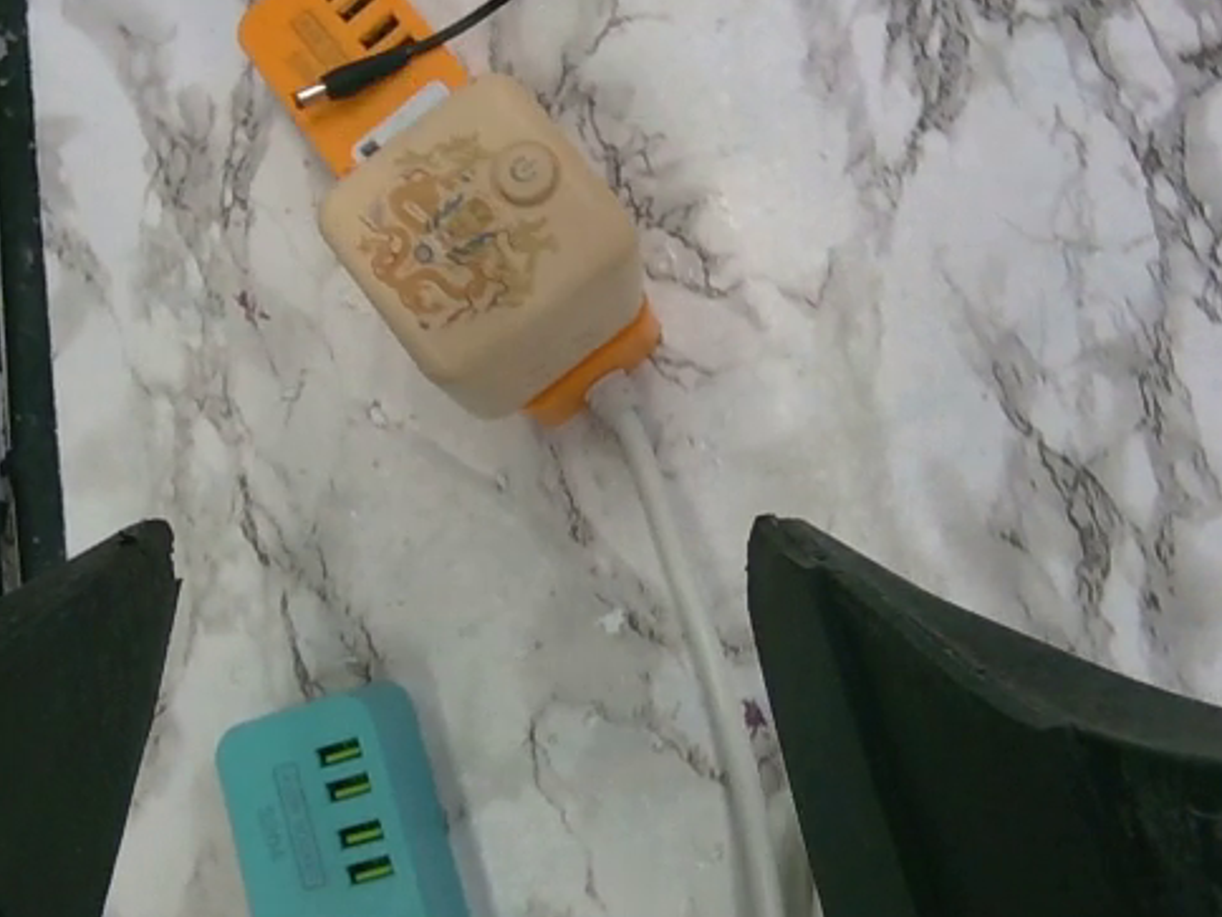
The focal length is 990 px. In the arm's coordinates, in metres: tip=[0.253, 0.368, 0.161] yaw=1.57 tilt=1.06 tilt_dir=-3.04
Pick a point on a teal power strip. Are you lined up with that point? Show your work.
Teal power strip: pixel (359, 913)
Where the gripper would land if lowered straight down: (587, 572)
Offset right in the picture ≈ -0.059 m
Offset up in the picture ≈ -0.088 m
Picture right, in the arm's axes = (cos(yaw), sin(yaw)) = (cos(1.57), sin(1.57)) = (0.001, 1.000)
Picture up, in the arm's axes = (-sin(yaw), cos(yaw)) = (-1.000, 0.001)
Move = offset right × picture right + offset up × picture up = -0.059 × (0.001, 1.000) + (-0.088) × (-1.000, 0.001) = (0.088, -0.059) m
New position = tip + move = (0.253, 0.368) + (0.088, -0.059) = (0.341, 0.309) m
Length of the move = √(0.088² + (-0.059)²) = 0.106 m
Lined up (within 0.02 m)? 0.106 ≥ 0.02, so no
